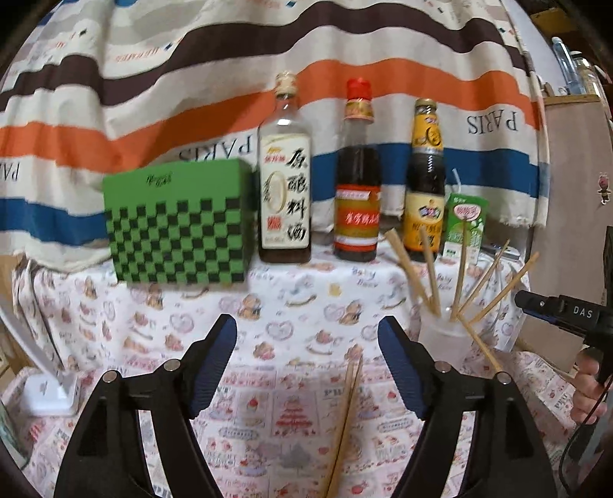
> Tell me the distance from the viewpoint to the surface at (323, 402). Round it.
roughly 25 cm
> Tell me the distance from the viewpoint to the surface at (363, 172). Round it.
roughly 28 cm
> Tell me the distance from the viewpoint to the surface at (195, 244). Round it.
roughly 23 cm
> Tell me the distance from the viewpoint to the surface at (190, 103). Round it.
roughly 24 cm
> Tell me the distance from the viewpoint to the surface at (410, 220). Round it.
roughly 31 cm
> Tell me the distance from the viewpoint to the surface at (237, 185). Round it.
roughly 21 cm
